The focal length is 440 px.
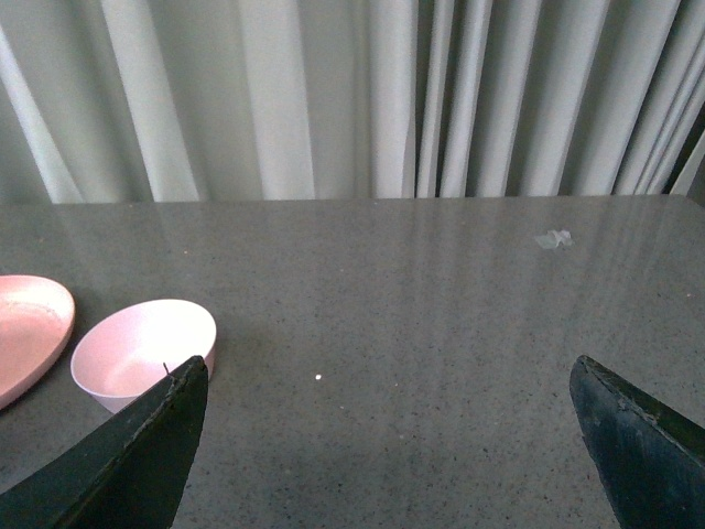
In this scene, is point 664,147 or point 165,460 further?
point 664,147

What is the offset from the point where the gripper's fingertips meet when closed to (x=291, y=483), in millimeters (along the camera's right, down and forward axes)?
(-53, 134, 220)

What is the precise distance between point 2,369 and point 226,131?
447mm

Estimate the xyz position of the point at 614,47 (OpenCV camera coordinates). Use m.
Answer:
(0.365, -0.310, 0.607)

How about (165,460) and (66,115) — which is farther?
(66,115)

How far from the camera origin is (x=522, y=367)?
416 mm

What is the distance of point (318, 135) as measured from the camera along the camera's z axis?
2.211ft

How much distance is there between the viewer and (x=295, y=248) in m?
0.611

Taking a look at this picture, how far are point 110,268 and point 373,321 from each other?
0.357 metres

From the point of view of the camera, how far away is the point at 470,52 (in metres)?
0.585

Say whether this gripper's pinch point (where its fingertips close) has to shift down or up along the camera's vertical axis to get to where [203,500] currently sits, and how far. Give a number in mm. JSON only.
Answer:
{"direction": "down", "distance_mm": 142}

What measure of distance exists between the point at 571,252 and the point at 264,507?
50.3 centimetres

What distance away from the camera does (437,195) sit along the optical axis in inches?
29.82

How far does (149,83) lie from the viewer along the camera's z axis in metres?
0.626

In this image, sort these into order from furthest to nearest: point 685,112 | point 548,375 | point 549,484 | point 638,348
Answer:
point 685,112 > point 638,348 > point 548,375 > point 549,484

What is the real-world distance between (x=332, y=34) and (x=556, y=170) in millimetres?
403

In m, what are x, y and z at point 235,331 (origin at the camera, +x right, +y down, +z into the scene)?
(-0.124, 0.065, 0.462)

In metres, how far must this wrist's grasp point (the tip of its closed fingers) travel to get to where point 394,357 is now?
0.336

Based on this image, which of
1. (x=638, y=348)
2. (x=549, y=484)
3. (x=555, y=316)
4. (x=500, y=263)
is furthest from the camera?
(x=500, y=263)

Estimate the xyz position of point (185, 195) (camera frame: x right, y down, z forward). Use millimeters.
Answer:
(-284, -126, 744)

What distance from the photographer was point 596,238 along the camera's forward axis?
635 mm

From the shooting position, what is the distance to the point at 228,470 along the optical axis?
32.9 cm

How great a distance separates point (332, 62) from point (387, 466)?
0.531m

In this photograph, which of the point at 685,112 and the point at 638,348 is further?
the point at 685,112

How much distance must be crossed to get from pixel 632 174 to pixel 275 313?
617 millimetres

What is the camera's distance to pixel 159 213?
0.710m

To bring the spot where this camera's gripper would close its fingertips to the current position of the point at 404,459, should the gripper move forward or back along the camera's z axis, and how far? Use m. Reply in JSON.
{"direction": "forward", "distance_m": 0.236}
